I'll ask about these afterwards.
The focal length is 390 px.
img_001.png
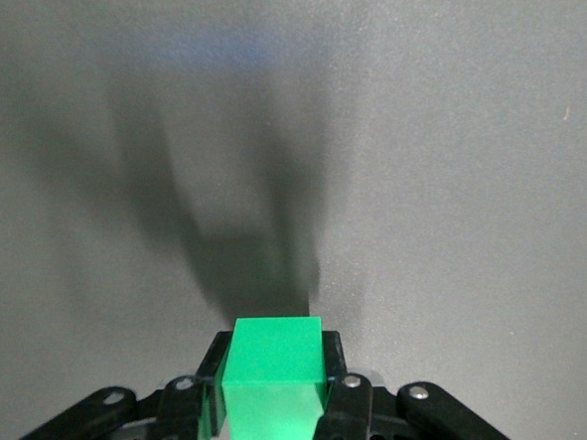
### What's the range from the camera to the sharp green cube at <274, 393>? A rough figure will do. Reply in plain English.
Estimated at 13 cm.

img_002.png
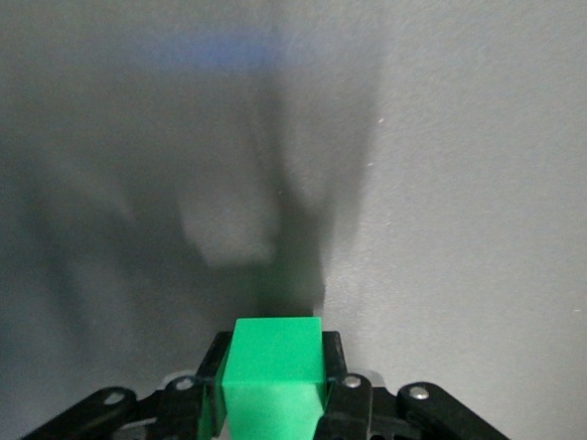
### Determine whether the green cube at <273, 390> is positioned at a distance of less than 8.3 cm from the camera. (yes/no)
no

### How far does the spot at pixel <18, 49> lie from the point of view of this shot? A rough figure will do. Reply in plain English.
That's 12 cm.

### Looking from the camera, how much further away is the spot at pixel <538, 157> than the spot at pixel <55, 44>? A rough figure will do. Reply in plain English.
Looks like 2 cm.

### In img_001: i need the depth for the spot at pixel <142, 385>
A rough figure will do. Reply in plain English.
18 cm.

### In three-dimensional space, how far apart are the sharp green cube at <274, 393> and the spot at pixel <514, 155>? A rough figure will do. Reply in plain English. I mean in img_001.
I'd say 12 cm.

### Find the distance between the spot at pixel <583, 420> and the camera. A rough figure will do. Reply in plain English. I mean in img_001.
Depth: 21 cm.

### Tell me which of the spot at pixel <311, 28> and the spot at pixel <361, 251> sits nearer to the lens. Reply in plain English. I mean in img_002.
Pretty sure it's the spot at pixel <311, 28>.

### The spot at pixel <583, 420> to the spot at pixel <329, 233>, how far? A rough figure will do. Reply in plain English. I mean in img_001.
~19 cm

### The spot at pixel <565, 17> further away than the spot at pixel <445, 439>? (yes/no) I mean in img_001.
yes

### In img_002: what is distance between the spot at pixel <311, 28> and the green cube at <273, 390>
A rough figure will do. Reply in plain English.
That's roughly 12 cm.

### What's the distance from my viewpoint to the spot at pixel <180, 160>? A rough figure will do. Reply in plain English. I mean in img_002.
I'd estimate 13 cm.

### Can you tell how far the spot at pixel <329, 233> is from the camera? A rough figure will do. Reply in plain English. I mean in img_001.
Roughly 15 cm from the viewpoint.

